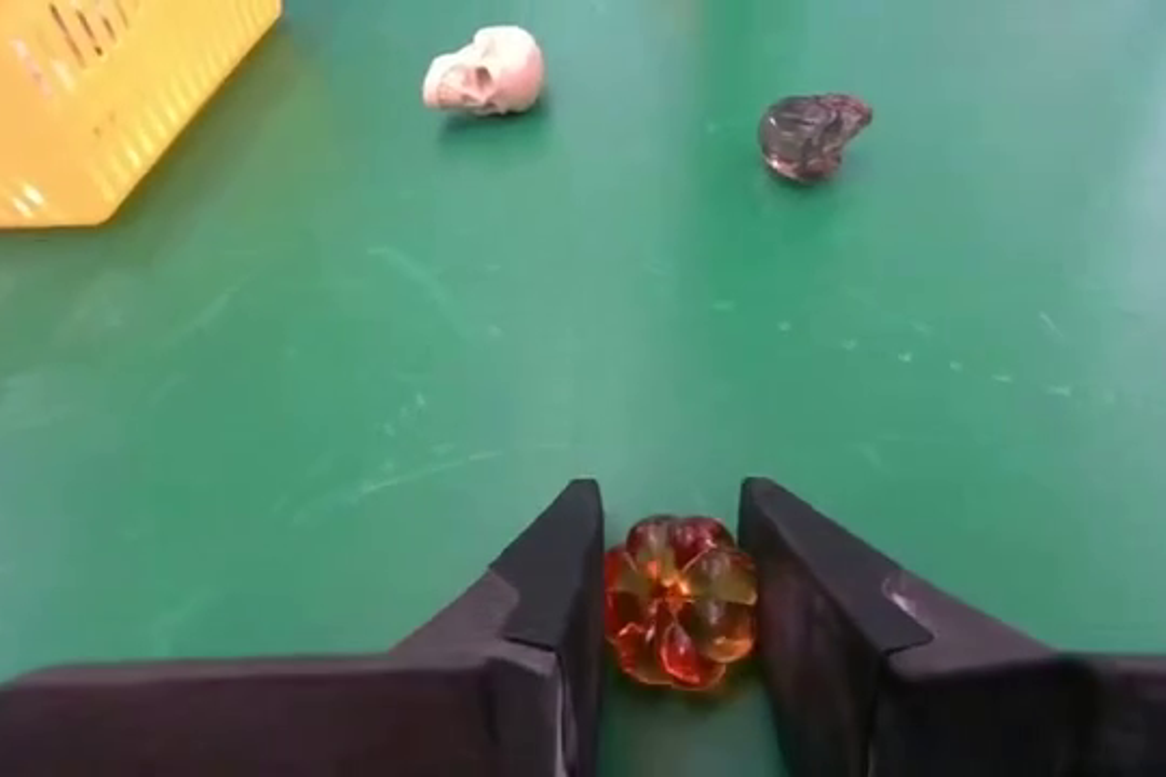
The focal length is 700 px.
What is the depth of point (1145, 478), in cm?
10.4
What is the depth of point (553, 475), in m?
0.117
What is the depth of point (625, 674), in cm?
9.4
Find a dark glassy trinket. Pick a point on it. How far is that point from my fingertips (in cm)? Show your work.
Where the fingertips would meet: at (676, 516), depth ≈ 11.0 cm
Dark glassy trinket: at (808, 128), depth ≈ 15.6 cm
Forward = object depth − fingertip depth = 15.6 − 11.0 = 4.6 cm
Right of the fingertips ≈ 3.4 cm
Down from the fingertips ≈ -7.9 cm
Total distance = √(forward² + right² + down²) = √(4.6² + 3.4² + (-7.9)²) = 9.8 cm
